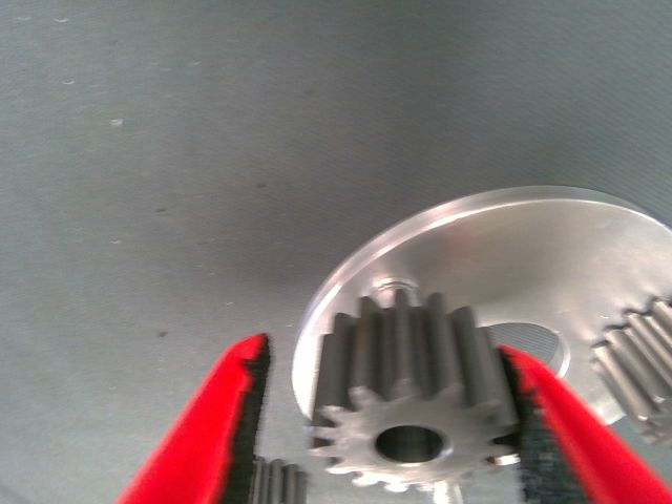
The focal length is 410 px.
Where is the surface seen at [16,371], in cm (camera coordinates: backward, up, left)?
(-14.0, -4.0, 11.4)

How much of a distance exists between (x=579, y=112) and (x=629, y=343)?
76 millimetres

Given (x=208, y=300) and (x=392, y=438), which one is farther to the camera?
(x=208, y=300)

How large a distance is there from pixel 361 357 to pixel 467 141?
60 mm

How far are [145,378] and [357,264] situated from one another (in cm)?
9.3

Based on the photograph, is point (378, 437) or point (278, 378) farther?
point (278, 378)

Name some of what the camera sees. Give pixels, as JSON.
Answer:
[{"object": "pin", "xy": [398, 282]}]

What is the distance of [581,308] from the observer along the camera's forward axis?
0.124 meters

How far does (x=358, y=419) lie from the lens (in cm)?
7.7

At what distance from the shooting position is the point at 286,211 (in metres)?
0.110

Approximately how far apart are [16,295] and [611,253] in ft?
0.570

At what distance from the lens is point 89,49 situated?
85mm

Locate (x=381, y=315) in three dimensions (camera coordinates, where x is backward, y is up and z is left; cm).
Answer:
(-9.2, -1.3, -0.9)

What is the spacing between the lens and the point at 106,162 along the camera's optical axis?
3.90 inches

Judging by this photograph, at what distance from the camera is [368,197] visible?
4.30 inches

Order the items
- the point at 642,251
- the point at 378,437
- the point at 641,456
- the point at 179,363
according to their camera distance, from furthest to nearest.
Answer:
1. the point at 641,456
2. the point at 179,363
3. the point at 642,251
4. the point at 378,437

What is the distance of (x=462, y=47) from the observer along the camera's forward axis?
0.293ft

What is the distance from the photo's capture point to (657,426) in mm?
117
